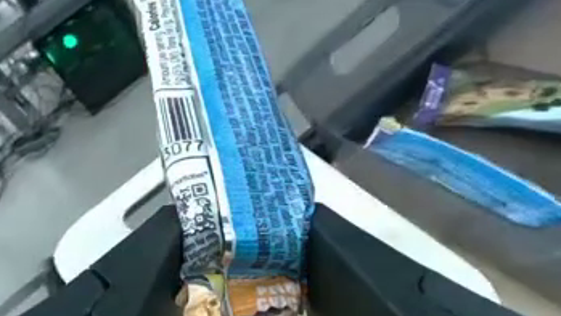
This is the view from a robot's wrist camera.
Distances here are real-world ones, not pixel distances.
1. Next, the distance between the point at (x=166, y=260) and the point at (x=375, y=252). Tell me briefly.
Around 3.2 cm.
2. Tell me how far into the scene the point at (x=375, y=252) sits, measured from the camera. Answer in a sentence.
I'd say 8.4 cm.
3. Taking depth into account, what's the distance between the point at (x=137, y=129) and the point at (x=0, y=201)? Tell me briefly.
Straight line: 80.6 cm.
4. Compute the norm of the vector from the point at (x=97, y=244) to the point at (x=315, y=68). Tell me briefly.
Around 16.3 cm.
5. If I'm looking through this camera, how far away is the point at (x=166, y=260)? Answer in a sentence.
I'd estimate 7.9 cm.
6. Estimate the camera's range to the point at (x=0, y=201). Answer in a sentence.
The depth is 237.4 cm.
